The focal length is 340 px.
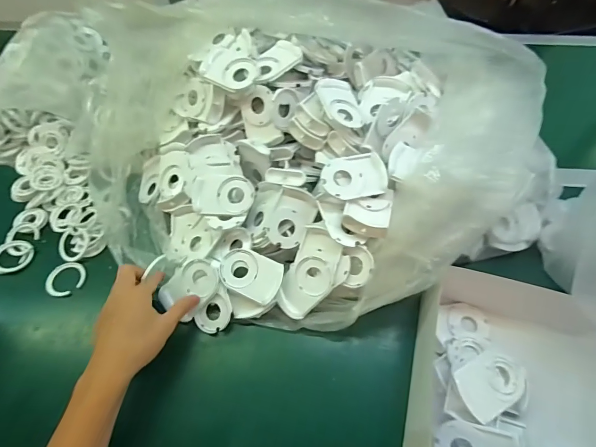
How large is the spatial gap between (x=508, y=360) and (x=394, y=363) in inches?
5.12

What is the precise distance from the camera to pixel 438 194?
0.395m

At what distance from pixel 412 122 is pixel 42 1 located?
1.646m

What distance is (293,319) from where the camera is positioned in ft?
1.444

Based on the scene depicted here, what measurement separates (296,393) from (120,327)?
0.222m

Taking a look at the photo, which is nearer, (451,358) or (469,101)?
(451,358)

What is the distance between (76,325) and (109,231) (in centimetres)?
14.2

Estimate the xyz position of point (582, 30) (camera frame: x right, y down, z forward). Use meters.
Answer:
(1.231, -0.837, 1.467)

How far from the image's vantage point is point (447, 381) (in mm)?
395

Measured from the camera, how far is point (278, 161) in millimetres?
502

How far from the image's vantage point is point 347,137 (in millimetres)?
459

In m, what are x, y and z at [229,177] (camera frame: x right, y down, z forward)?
(-0.096, -0.064, 0.472)

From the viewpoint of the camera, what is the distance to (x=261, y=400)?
0.411m

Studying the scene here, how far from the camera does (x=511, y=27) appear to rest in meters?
1.627

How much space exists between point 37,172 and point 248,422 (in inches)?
21.25

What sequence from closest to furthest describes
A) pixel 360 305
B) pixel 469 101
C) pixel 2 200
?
1. pixel 360 305
2. pixel 469 101
3. pixel 2 200

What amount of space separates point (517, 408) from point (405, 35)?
545 millimetres

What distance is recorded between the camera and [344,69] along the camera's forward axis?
530 millimetres

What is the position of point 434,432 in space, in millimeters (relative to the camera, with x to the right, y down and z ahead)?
(151, 232, 375)

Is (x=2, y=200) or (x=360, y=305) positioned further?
(x=2, y=200)

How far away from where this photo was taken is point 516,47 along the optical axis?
463 mm

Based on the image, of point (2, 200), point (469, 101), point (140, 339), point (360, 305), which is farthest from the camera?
point (2, 200)

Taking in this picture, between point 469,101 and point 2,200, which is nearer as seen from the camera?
point 469,101
